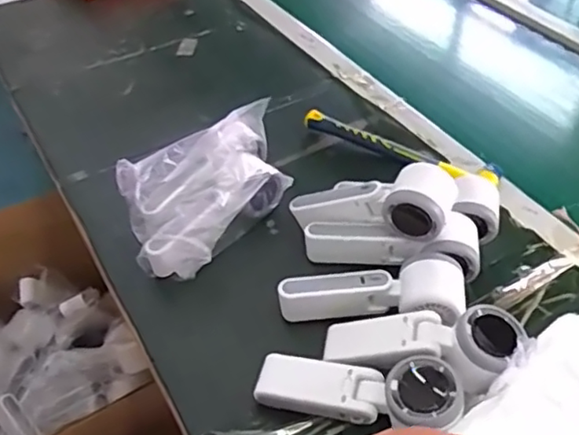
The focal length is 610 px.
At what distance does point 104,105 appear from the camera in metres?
0.841

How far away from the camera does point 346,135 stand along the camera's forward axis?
753 mm

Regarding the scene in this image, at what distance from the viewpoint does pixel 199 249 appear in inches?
23.11

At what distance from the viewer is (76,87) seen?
862 millimetres

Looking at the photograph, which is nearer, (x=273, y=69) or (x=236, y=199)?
(x=236, y=199)

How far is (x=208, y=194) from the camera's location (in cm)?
61.9

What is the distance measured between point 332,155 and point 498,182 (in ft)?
0.647

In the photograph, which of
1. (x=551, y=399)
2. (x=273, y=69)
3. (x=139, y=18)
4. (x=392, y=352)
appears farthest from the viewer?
(x=139, y=18)

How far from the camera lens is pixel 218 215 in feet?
1.990

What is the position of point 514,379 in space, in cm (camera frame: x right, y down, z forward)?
(17.1, 12.3, 45.8)

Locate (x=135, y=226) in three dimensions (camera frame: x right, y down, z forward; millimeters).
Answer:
(-170, 10, 669)

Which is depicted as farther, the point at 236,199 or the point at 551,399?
the point at 236,199

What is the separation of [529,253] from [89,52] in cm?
70.4

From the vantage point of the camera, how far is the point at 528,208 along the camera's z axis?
0.682 meters

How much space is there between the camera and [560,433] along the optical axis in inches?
17.18

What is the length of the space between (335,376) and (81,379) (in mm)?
527

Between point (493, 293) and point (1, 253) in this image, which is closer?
point (493, 293)

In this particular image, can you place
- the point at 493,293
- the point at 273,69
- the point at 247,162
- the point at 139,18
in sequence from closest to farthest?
the point at 493,293 < the point at 247,162 < the point at 273,69 < the point at 139,18

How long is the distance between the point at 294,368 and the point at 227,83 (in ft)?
1.580

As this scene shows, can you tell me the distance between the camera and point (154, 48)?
36.94 inches

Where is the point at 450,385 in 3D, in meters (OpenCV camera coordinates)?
(0.122, 0.127, 0.459)

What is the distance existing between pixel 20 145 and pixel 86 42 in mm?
1113

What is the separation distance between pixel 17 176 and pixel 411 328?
1755 mm
